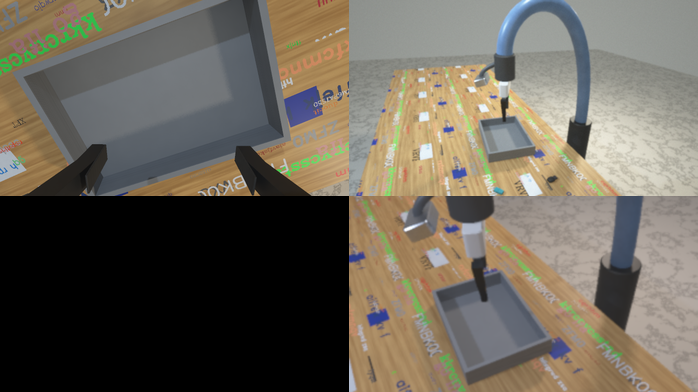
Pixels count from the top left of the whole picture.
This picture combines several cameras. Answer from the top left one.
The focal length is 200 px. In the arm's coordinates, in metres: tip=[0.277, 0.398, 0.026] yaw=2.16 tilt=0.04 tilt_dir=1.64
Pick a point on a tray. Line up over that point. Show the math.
Tray: at (166, 92)
Spot straight below the gripper: (168, 101)
Error right in the image ≈ -0.002 m
Error up in the image ≈ 0.011 m
Image right, in the arm's axes = (cos(yaw), sin(yaw)) = (cos(2.16), sin(2.16)) = (-0.556, 0.831)
Image up, in the arm's axes = (-sin(yaw), cos(yaw)) = (-0.831, -0.556)
Move = error right * image right + error up * image up = -0.002 * (-0.556, 0.831) + 0.011 * (-0.831, -0.556) = (-0.008, -0.008) m
Target = tip + move = (0.277, 0.398) + (-0.008, -0.008) = (0.269, 0.390) m
Distance to move = sqrt((-0.008)^2 + (-0.008)^2) = 0.011 m
Lined up to begin with (within 0.02 m)? 0.011 < 0.02, so yes
